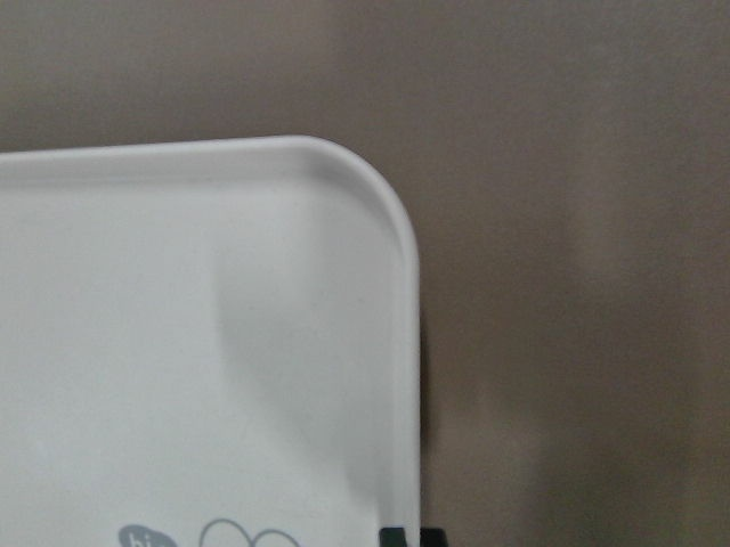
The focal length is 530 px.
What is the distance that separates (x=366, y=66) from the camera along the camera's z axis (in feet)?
0.622

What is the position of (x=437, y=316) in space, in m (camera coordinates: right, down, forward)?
(0.025, 0.016, 0.189)

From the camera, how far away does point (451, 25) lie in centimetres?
17.6

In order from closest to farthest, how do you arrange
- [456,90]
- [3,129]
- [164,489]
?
[456,90], [164,489], [3,129]

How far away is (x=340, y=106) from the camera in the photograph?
195mm

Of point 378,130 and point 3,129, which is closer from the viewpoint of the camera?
point 378,130

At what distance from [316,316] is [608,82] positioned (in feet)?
0.398

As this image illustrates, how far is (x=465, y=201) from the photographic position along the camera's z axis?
0.181 m

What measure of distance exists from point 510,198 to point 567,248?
2.4 centimetres

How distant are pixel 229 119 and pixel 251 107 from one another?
1.1 cm

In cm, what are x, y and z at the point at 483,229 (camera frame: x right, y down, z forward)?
(4.0, -1.4, 18.0)

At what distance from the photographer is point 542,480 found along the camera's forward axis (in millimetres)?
181

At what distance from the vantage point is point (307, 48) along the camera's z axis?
0.198 meters

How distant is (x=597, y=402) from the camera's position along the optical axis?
0.171 m

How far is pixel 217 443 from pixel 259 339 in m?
0.043

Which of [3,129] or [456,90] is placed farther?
[3,129]

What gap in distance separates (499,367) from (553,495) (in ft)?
0.154

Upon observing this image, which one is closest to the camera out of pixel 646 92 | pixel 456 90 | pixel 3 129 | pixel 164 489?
pixel 646 92

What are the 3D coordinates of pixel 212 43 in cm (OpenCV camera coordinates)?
(-6.3, -9.3, 21.5)

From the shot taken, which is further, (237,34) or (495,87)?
(237,34)

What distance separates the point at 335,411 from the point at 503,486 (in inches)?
2.55

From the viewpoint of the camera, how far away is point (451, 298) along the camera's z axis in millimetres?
187

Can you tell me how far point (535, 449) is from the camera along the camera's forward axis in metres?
0.181
